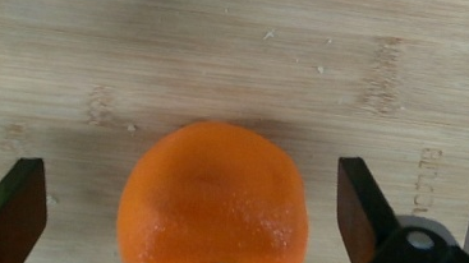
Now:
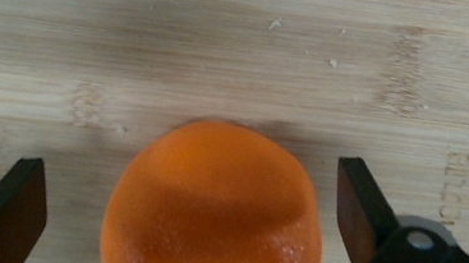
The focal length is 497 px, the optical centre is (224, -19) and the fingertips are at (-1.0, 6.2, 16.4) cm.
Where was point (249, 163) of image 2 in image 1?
[245, 158]
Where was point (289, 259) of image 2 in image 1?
[279, 240]
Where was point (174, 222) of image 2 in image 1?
[181, 209]
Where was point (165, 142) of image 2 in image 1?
[171, 139]
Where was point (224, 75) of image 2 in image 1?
[223, 80]
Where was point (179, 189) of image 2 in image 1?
[185, 181]
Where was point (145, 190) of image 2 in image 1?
[155, 182]
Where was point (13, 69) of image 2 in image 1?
[36, 74]
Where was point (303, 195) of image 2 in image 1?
[292, 186]
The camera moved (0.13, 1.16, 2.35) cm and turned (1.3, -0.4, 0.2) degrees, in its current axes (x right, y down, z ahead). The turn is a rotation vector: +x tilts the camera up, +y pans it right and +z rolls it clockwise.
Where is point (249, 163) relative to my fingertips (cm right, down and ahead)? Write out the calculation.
Same point in image 1: (245, 158)
Lens distortion: small
Without the rotation = (245, 158) rotated by (-1.3, 0.4, -0.2) degrees = (249, 171)
Shift in y = 171 - 163 = 8 px, too small to triangulate
Depth by eye: about 16.4 cm
Right of the camera = (x - centre x) * depth / focal length = (249 - 224) * 16.4 / 497 = 0.8 cm
Down from the camera = (y - centre y) * depth / focal length = (163 - (-19)) * 16.4 / 497 = 6.0 cm
Offset = (right, down, depth) - fingertips = (0.8, 6.0, 16.4) - (-1.0, 6.2, 16.4) = (1.8, -0.2, 0.0) cm
If I closed now, would that point be between the fingertips? yes
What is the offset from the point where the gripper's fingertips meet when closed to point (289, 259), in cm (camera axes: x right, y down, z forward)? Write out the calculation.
Same point in image 1: (279, 240)
Lens distortion: small
Without the rotation = (279, 240) rotated by (-1.3, 0.4, -0.2) degrees = (284, 255)
Shift in x = 284 - 289 = -5 px, too small to triangulate
Depth by eye: about 14.8 cm
Right of the camera = (x - centre x) * depth / focal length = (289 - 224) * 14.8 / 497 = 1.9 cm
Down from the camera = (y - centre y) * depth / focal length = (259 - (-19)) * 14.8 / 497 = 8.3 cm
Offset = (right, down, depth) - fingertips = (1.9, 8.3, 14.8) - (-1.0, 6.2, 16.4) = (2.9, 2.1, -1.6) cm
If I closed now, would that point be between the fingertips? no
